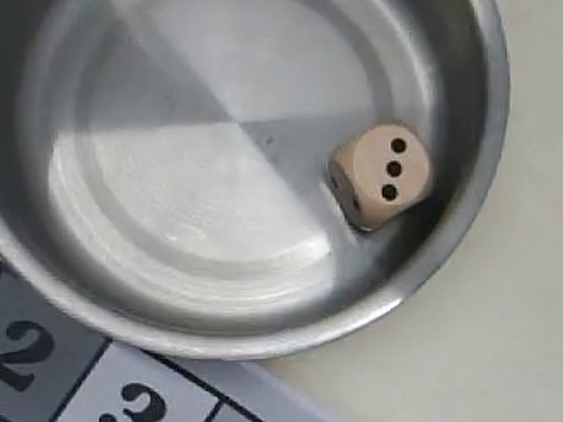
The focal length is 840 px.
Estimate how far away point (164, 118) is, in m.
0.307
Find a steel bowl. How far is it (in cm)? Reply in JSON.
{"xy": [149, 106], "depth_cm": 30.7}
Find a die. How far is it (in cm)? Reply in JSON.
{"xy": [379, 173], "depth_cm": 27.9}
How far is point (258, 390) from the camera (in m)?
0.300
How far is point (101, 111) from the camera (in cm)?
30.6
